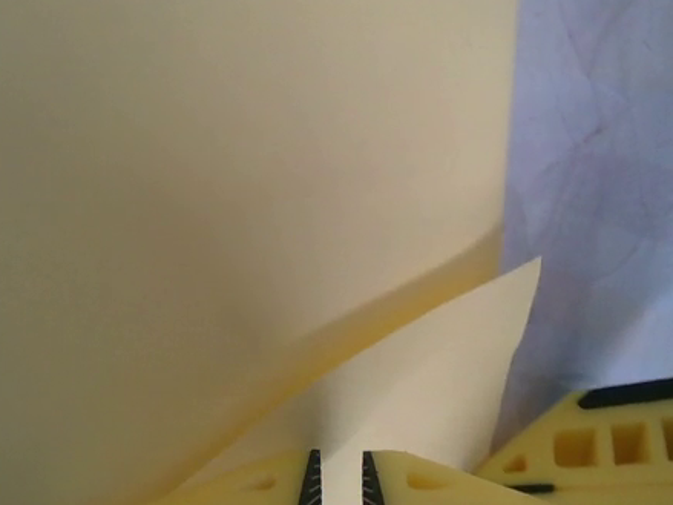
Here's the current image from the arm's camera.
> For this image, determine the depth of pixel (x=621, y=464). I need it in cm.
14 cm
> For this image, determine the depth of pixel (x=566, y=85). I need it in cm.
12 cm
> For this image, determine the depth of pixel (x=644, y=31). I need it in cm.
13 cm
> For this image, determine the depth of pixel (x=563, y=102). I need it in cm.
12 cm
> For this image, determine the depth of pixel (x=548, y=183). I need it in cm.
13 cm
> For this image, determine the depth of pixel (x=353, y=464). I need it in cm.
11 cm
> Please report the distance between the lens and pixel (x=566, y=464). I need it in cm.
15 cm
